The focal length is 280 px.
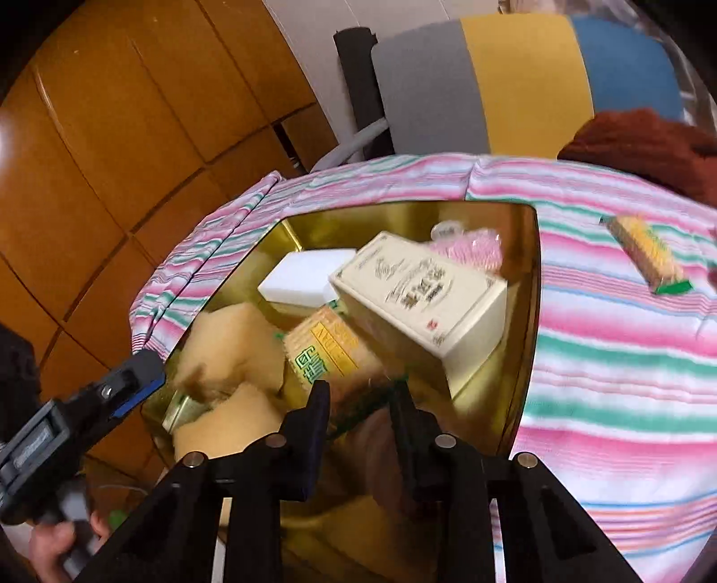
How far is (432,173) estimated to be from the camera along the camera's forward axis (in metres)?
0.346

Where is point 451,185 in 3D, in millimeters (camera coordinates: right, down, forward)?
(118, -163, 306)

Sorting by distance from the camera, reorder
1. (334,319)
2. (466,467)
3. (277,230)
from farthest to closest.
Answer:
(277,230) > (334,319) > (466,467)

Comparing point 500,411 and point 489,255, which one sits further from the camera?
point 489,255

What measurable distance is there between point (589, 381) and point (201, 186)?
1.112 metres

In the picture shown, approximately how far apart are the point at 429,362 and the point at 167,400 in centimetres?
24.2

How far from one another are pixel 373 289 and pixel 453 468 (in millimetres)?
104

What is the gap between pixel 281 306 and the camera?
10.77 inches

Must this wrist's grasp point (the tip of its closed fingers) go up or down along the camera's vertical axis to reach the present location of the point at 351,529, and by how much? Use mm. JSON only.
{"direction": "down", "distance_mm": 87}

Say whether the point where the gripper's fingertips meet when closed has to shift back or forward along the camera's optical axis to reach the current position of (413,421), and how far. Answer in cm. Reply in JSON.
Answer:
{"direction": "back", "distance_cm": 3.9}

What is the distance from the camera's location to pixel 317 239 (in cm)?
30.6

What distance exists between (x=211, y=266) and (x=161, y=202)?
1.750ft

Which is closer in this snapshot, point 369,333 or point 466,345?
point 466,345

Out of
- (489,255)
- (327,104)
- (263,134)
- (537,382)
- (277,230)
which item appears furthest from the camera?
(327,104)

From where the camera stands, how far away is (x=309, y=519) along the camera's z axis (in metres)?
0.134

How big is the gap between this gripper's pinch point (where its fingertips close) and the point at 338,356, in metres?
0.048

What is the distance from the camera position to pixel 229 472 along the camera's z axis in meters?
0.067

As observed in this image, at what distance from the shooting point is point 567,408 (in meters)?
0.119

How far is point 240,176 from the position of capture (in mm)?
926

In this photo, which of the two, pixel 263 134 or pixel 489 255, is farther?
pixel 263 134

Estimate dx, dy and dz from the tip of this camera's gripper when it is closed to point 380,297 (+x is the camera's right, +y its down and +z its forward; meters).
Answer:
(0.011, -0.046, 0.015)

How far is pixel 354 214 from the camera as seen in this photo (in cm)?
26.0

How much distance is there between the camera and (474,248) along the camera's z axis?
172 millimetres

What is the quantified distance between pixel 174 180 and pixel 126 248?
28.6 cm

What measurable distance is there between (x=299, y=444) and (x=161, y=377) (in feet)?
0.310

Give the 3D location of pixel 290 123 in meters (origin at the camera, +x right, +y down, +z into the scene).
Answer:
(-0.318, -0.906, 1.044)

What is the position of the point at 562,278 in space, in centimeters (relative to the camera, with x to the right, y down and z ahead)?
(16.2, -2.9, 17.3)
